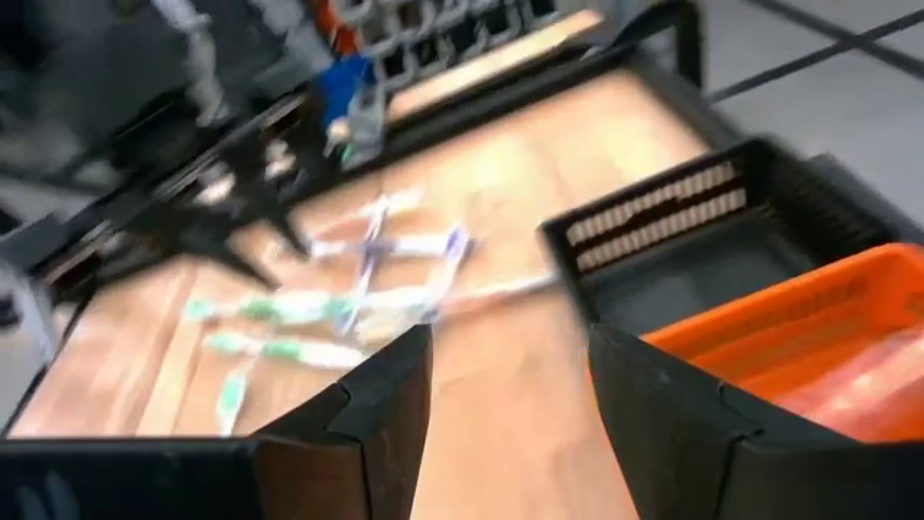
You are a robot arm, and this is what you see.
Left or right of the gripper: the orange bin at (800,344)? Right.
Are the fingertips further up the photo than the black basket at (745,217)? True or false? False.
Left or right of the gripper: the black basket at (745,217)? Right.
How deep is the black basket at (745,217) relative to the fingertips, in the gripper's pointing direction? About 20.9 cm.
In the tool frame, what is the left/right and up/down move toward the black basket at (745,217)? Right by 17.9 cm and down by 2.6 cm.
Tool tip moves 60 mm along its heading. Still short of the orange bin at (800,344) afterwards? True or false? True.
